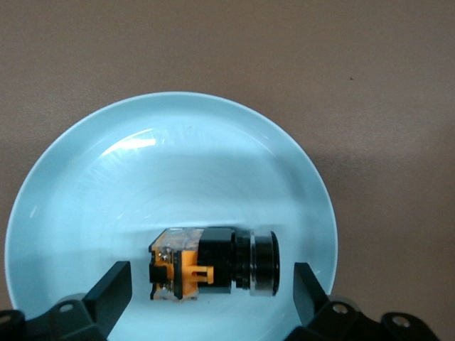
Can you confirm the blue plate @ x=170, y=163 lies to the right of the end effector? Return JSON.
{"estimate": false}
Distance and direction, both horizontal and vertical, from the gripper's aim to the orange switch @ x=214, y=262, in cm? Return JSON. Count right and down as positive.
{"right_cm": 0.3, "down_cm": -1.9}
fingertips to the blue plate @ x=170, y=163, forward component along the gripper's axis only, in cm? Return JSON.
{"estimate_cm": 0.6}
